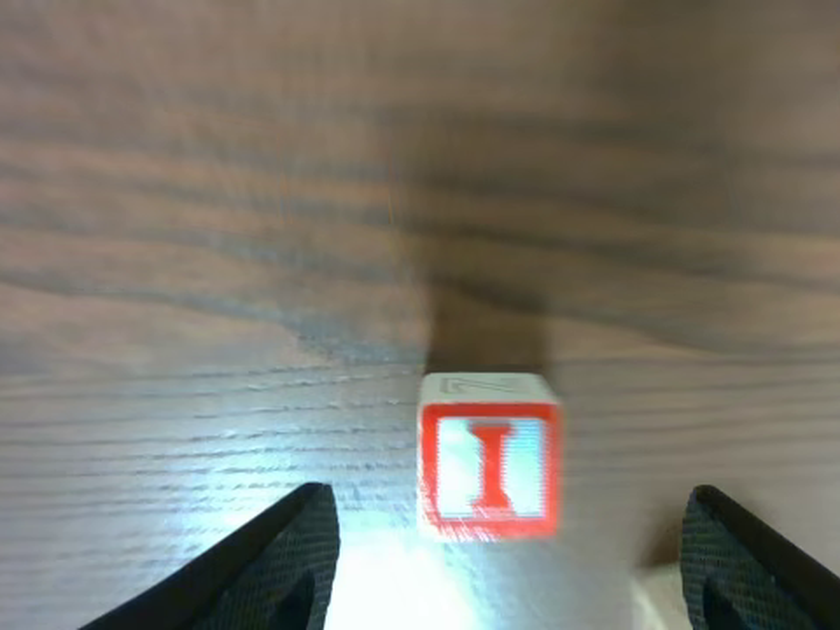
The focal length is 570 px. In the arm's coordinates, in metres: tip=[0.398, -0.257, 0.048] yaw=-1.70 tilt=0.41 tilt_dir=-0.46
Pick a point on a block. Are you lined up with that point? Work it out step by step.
Block: at (490, 417)
Spot straight below the gripper: (483, 465)
Gap right in the image ≈ 0.002 m
Gap up in the image ≈ 0.011 m
Image right, in the arm's axes = (cos(yaw), sin(yaw)) = (cos(-1.70), sin(-1.70)) = (-0.129, -0.992)
Image up, in the arm's axes = (-sin(yaw), cos(yaw)) = (0.992, -0.129)
Move = gap right × image right + gap up × image up = 0.002 × (-0.129, -0.992) + 0.011 × (0.992, -0.129) = (0.011, -0.003) m
New position = tip + move = (0.398, -0.257) + (0.011, -0.003) = (0.409, -0.260) m
Length of the move = √(0.011² + (-0.003)²) = 0.011 m
Lined up (within 0.02 m)? 0.011 < 0.02, so yes
